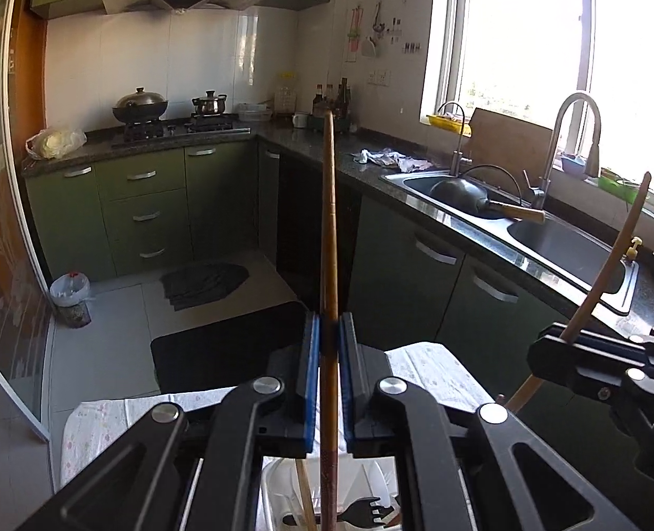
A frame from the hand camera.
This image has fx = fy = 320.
Input: Does the wok seen at (466, 196) sit beyond the 38 centimetres mark from the camera? (yes/no)
Output: yes
Input: What's the distance to the stove seen at (172, 127) from the camera position? Answer in a sentence.
Output: That's 147.6 centimetres.
Input: The spot at (403, 405) and the double sink seen at (565, 245): which of them is farther from the lens? Answer in a sentence.
Output: The farther one is the double sink seen at (565, 245).
